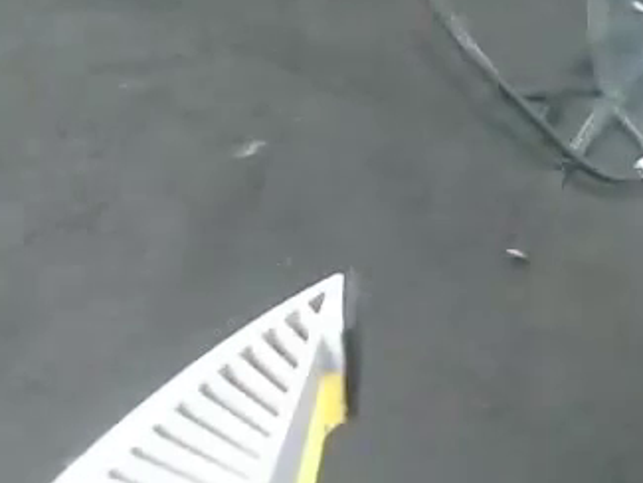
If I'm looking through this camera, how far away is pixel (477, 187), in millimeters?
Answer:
315 millimeters.
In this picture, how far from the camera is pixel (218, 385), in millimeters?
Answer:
107 millimeters.
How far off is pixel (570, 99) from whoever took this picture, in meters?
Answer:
0.335 meters.
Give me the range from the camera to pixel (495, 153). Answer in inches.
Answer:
12.7 inches.
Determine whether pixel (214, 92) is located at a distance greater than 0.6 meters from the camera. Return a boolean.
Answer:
False
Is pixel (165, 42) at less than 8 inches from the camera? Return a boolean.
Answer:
False
